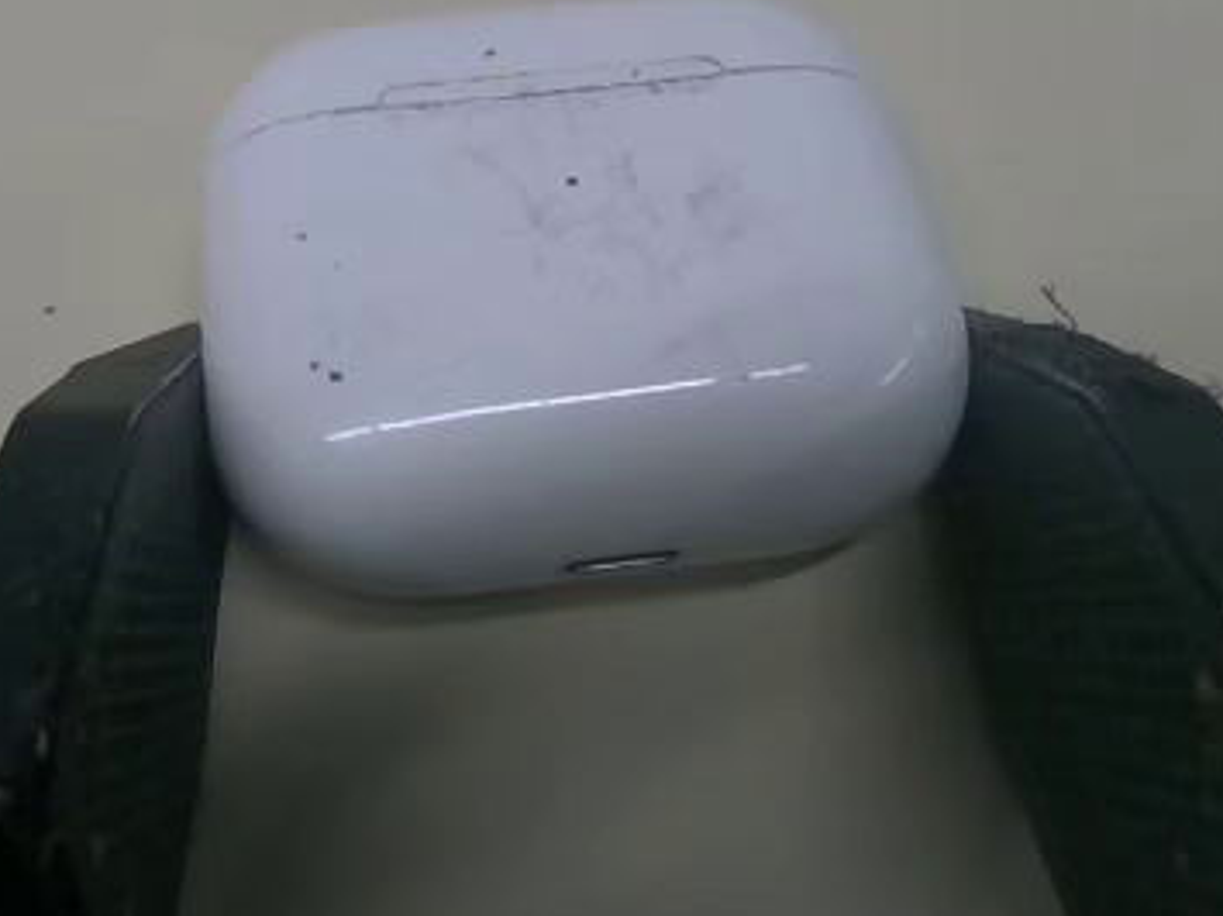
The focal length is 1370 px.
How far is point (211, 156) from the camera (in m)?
0.10
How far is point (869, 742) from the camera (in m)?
0.09
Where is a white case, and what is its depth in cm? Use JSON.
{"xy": [583, 290], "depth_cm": 8.6}
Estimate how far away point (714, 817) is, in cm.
9.1
